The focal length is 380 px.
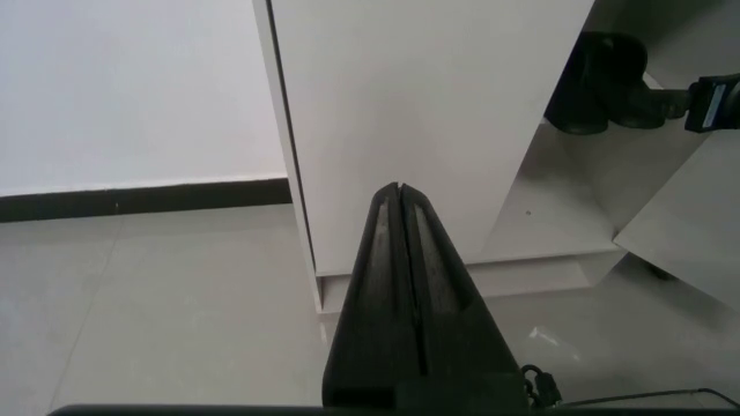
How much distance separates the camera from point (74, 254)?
61.9cm

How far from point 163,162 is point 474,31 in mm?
521

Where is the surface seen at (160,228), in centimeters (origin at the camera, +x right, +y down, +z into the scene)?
(-36.3, 2.5, 65.5)

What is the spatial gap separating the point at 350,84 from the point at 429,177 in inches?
5.07

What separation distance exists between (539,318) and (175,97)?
64.2 centimetres

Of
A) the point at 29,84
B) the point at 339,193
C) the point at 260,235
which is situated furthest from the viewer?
the point at 260,235

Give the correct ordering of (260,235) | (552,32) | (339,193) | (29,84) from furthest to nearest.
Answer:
(260,235)
(29,84)
(339,193)
(552,32)

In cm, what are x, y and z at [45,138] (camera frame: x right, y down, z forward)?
(-46.9, -11.0, 54.2)

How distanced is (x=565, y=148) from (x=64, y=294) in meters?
0.847

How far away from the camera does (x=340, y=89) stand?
28.2 centimetres

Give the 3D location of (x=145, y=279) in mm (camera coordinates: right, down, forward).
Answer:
(-358, 105, 602)

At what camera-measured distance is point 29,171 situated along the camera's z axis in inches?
22.75

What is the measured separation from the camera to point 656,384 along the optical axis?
558mm

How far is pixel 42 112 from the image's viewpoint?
0.515m

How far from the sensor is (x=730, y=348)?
0.596 meters

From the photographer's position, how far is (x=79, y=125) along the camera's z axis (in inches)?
20.98

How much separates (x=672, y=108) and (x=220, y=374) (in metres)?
0.598

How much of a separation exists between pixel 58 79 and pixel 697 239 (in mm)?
817

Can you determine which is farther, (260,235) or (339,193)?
(260,235)

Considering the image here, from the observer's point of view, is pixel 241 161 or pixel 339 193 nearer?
pixel 339 193

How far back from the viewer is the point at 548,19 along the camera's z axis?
0.851 ft

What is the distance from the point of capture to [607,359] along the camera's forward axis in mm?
575

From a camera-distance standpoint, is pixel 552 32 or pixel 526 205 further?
pixel 526 205
